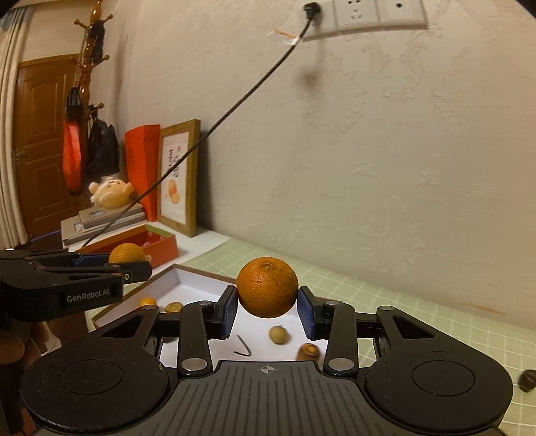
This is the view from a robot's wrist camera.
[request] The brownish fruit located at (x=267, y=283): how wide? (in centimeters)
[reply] ~3.3cm
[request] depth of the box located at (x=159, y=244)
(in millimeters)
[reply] ~549mm
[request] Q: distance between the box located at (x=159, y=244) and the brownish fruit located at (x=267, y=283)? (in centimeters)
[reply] ~49.0cm
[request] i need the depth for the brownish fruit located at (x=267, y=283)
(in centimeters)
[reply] ~13.1cm
